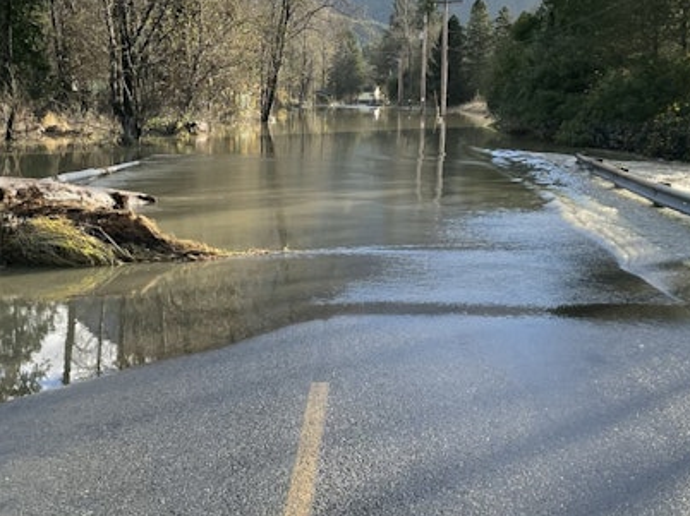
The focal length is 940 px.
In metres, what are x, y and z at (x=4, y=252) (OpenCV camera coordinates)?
(-4.00, -0.06, 10.75)

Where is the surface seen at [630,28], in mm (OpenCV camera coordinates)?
(11439, -9289, 38072)

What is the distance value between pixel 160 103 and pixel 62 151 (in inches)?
344

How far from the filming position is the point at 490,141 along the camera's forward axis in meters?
41.5

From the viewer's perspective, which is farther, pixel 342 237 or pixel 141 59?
pixel 141 59

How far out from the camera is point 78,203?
11.6m

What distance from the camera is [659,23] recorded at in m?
36.4

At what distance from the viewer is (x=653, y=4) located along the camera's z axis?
1427 inches

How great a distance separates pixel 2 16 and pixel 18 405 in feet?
131

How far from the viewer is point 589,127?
125ft

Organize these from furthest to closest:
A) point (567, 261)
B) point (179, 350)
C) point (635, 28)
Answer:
1. point (635, 28)
2. point (567, 261)
3. point (179, 350)

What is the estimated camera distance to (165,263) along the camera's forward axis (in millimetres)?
10901

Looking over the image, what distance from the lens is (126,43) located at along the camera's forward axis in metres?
34.4

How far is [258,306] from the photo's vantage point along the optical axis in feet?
28.4

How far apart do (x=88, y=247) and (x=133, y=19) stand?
25396 mm

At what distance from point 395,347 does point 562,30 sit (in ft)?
146

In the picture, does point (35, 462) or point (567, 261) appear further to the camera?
point (567, 261)

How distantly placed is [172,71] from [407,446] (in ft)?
112

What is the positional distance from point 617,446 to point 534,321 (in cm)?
300

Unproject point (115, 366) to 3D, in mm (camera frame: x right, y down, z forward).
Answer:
(-1691, 792, 6835)

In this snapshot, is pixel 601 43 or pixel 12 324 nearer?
pixel 12 324

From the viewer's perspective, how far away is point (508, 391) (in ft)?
20.0

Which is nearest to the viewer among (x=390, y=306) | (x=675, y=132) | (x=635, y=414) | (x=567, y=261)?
(x=635, y=414)
